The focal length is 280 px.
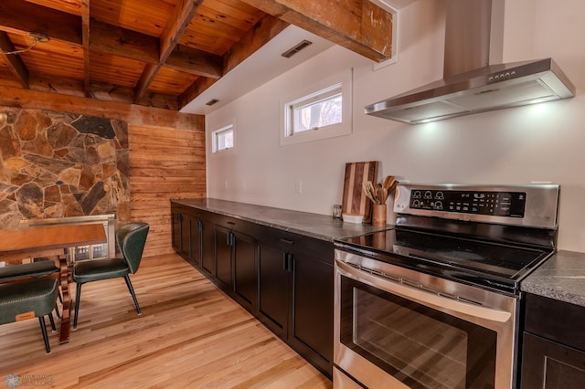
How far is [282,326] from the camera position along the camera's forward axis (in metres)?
2.08

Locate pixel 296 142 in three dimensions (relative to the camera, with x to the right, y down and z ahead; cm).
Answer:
(4, -53, 286)

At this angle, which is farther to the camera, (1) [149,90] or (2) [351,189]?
(1) [149,90]

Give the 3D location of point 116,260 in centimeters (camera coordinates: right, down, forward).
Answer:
(-170, 64, 269)

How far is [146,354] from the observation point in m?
1.99

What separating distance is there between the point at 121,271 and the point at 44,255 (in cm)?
61

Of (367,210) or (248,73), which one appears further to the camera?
(248,73)

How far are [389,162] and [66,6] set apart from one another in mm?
2846

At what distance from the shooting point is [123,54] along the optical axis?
2.59 m

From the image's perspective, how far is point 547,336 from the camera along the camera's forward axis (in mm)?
873

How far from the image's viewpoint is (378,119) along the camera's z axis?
2.07 m

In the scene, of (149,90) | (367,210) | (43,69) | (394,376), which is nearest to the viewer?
(394,376)

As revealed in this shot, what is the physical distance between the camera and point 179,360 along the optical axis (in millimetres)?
1927

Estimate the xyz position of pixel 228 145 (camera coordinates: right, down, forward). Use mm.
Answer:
(-1050, -797, 4535)

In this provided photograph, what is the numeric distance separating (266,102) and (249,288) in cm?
209

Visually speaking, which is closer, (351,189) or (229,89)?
(351,189)

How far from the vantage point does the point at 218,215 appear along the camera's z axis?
9.68ft

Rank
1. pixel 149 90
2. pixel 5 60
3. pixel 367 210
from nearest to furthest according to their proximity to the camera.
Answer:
1. pixel 367 210
2. pixel 5 60
3. pixel 149 90

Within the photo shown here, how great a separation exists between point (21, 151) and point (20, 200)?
620 mm

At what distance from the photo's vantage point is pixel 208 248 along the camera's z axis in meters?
3.28

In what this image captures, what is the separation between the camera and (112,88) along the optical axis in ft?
13.4

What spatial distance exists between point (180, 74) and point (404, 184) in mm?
3212

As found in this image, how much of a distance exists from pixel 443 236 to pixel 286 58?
6.67 feet
